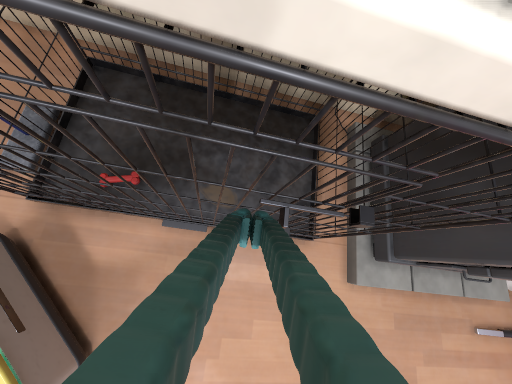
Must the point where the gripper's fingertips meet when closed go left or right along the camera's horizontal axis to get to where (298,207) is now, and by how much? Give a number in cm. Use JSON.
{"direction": "right", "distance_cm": 7.0}

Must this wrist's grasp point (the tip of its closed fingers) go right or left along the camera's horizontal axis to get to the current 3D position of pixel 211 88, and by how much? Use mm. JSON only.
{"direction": "left", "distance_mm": 20}

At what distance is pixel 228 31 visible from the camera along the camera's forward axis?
9.8 centimetres

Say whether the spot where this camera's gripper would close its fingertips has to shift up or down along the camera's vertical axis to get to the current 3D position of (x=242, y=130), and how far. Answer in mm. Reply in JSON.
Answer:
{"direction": "up", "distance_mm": 99}

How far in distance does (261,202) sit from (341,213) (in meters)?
0.128

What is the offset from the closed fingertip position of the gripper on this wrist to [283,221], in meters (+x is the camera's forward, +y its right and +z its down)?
(0.001, 0.046, -0.008)

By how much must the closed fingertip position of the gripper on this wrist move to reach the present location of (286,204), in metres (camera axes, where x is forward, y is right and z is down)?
(0.015, 0.052, -0.031)

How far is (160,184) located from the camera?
839 millimetres

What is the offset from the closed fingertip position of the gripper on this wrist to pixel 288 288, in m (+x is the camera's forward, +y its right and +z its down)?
(-0.177, 0.026, 0.006)

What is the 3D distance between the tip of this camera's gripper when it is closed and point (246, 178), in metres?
0.634

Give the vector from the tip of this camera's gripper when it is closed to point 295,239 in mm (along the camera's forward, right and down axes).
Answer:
(614, 176, 153)

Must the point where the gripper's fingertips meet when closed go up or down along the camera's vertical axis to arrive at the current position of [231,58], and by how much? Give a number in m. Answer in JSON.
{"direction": "up", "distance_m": 0.117}

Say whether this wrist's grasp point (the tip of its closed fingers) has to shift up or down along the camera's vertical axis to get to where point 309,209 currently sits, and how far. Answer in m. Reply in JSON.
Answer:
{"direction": "up", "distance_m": 0.023}

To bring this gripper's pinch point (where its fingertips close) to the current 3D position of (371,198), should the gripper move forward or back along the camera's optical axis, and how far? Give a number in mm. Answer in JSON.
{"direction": "back", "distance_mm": 22}

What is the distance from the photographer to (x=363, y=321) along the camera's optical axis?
2.914 ft

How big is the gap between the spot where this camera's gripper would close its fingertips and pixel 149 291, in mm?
655

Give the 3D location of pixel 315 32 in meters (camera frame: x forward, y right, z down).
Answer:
(0.093, 0.026, -0.070)

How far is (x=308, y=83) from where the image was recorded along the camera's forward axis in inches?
4.57
